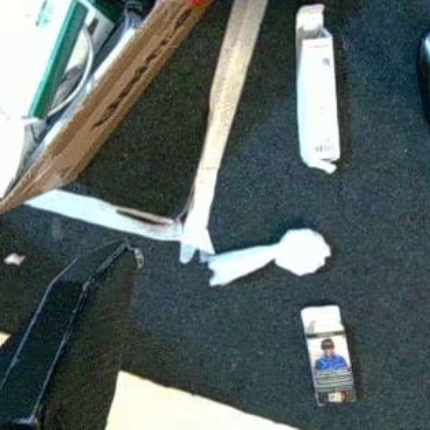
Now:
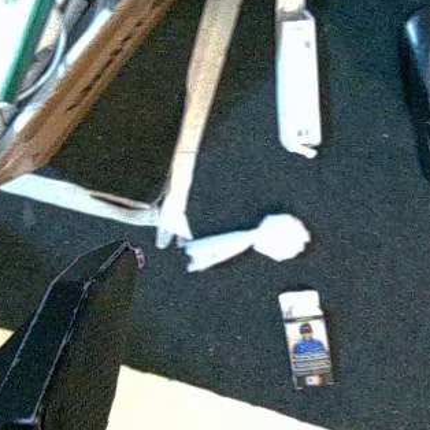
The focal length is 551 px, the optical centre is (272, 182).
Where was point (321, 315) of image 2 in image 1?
[342, 331]
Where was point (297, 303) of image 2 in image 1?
[319, 318]
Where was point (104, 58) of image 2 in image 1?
[130, 75]
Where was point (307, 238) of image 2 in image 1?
[328, 253]
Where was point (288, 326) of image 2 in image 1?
[310, 342]
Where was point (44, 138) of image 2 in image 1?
[73, 153]
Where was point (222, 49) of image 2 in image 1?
[243, 68]
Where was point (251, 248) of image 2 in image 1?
[272, 263]
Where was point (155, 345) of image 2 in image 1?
[178, 360]
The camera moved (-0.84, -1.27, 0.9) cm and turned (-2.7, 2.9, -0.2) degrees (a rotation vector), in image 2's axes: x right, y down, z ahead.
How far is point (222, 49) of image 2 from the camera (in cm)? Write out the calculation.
Match in image 1: (243, 68)
Lens distortion: small
Without the rotation = (243, 68) rotated by (2.7, -2.9, 0.2) degrees = (215, 40)
Shift in y = 40 - 49 = -9 px, too small to triangulate
Depth by eye: about 59.0 cm
